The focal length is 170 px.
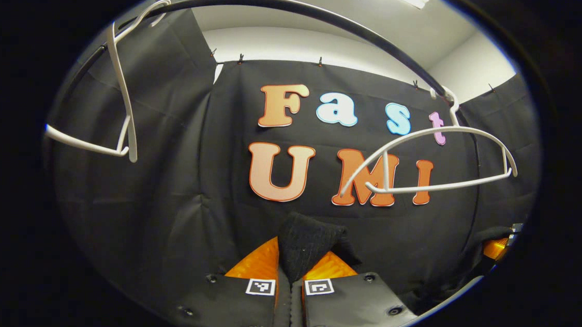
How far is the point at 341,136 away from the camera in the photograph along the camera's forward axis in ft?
2.59

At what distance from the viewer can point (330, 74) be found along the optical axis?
2.822ft

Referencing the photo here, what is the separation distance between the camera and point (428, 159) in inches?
29.15

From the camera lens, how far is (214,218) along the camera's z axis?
76.4cm

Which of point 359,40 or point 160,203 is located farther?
point 359,40

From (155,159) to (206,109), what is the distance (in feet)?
1.48

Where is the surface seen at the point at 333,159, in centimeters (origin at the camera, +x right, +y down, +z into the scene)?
(20.4, -1.8, 76.5)

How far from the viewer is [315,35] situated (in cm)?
125.9

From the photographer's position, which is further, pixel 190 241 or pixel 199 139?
pixel 199 139

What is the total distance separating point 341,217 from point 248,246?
513 mm

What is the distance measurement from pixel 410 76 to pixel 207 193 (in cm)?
244.4

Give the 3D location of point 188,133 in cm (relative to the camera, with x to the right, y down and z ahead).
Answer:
(-50.0, -16.0, 67.9)

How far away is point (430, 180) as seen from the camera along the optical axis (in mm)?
712

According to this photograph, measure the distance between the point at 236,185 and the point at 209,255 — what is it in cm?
50.8

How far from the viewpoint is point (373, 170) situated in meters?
0.72

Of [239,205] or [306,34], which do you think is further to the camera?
[306,34]

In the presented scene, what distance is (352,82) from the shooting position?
854 millimetres

